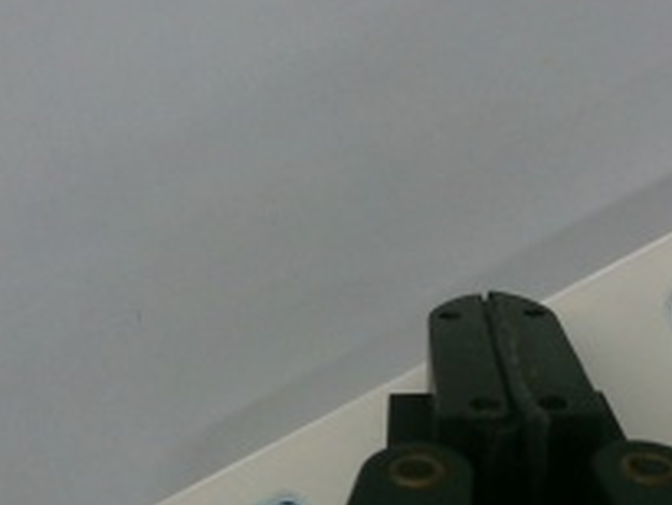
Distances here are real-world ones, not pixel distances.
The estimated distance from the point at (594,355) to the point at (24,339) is 136 millimetres.
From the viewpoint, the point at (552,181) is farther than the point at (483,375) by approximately 63 millimetres.
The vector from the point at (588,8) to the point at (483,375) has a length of 107 millimetres.
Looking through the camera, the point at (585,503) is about 69 millimetres away.
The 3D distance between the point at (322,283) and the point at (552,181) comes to 54 millimetres.
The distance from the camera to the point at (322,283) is 157 millimetres.
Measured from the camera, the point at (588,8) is 156 millimetres away.
